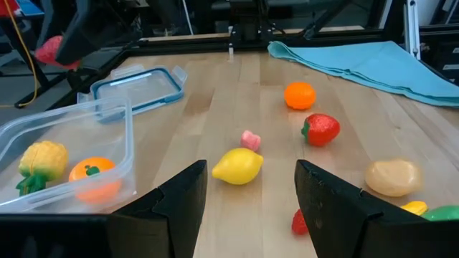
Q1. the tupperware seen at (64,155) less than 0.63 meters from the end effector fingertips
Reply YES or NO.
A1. YES

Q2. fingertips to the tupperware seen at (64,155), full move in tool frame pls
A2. left 0.240 meters, down 0.083 meters, forward 0.188 meters

